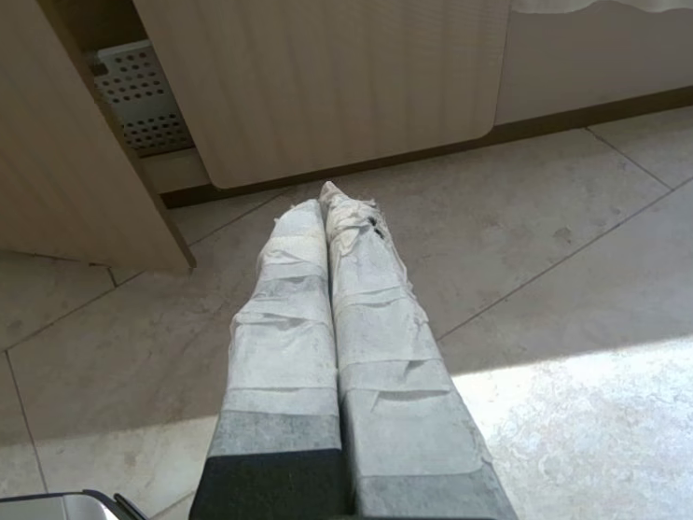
(1) what depth is the point at (552, 200) at
Solution: Maybe 87.5 cm.
(2) what depth is the point at (471, 90) at
Solution: Maybe 81.0 cm.
(3) what depth is the point at (661, 441) at
Solution: Maybe 69.1 cm.
(4) what depth is the point at (90, 447) at
Solution: Maybe 74.8 cm.
